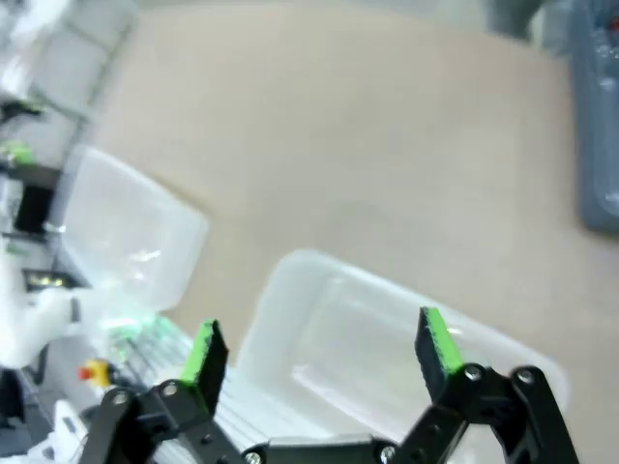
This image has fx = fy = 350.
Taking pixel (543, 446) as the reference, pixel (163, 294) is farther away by 20 inches.
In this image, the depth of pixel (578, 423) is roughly 11 inches.
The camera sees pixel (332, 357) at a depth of 17 inches.
